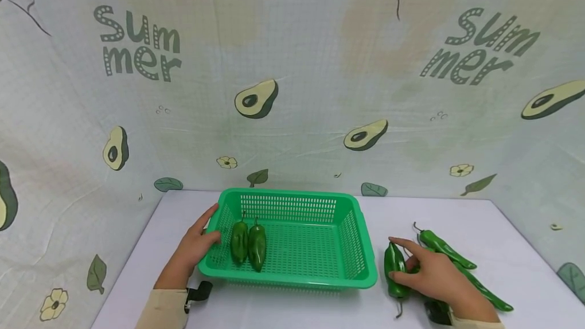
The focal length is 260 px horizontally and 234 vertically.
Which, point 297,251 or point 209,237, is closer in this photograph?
point 209,237

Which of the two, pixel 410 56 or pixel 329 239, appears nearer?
pixel 410 56

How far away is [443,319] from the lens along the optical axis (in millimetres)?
473

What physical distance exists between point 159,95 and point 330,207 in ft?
1.656

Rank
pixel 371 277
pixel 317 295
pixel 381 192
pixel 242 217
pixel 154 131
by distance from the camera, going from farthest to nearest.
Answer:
1. pixel 381 192
2. pixel 242 217
3. pixel 154 131
4. pixel 317 295
5. pixel 371 277

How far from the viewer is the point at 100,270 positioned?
49.4cm

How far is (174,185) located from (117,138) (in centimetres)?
27.7

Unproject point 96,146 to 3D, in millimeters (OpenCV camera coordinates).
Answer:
(-396, -42, 494)

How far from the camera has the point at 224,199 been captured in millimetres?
648

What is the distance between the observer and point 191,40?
468 mm

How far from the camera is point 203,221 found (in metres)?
0.568

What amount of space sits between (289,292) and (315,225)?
207 millimetres

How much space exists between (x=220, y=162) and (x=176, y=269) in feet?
1.113

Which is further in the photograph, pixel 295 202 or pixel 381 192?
pixel 381 192

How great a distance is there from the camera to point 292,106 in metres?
0.582

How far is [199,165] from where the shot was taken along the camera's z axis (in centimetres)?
71.8

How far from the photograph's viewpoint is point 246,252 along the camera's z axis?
61.2cm

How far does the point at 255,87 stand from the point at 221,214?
1.100 feet

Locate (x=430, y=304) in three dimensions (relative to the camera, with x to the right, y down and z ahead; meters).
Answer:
(0.264, 0.299, 0.522)

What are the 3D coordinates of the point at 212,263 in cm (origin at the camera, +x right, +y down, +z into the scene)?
(-16.6, 22.8, 51.9)

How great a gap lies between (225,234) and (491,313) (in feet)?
1.702

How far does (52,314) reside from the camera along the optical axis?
1.228 ft

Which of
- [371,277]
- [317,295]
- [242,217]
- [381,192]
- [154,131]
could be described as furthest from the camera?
[381,192]
